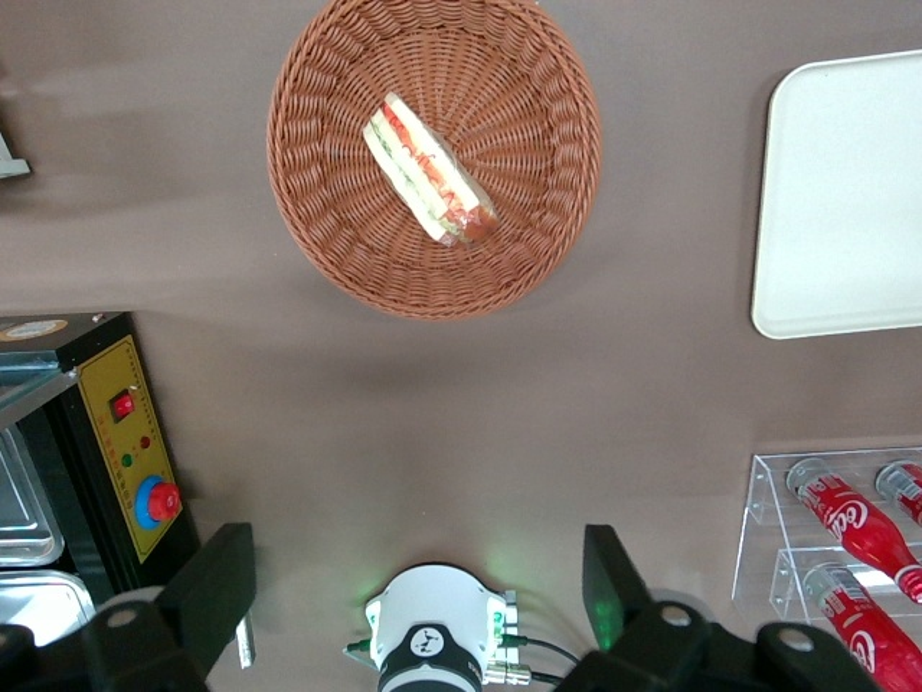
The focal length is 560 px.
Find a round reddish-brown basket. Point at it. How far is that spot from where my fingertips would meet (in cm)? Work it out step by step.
Where the fingertips would meet: pixel (423, 532), depth: about 16.3 cm
Round reddish-brown basket: pixel (487, 71), depth: about 49.6 cm
Forward = object depth - fingertip depth = 49.6 - 16.3 = 33.3 cm
Right of the fingertips: about 3.2 cm
Down from the fingertips: about -30.4 cm
Straight-line distance = sqrt(forward^2 + right^2 + down^2) = sqrt(33.3^2 + 3.2^2 + (-30.4)^2) = 45.2 cm
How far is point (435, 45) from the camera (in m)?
0.491
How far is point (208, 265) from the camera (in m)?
0.584
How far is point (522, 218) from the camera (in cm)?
54.6
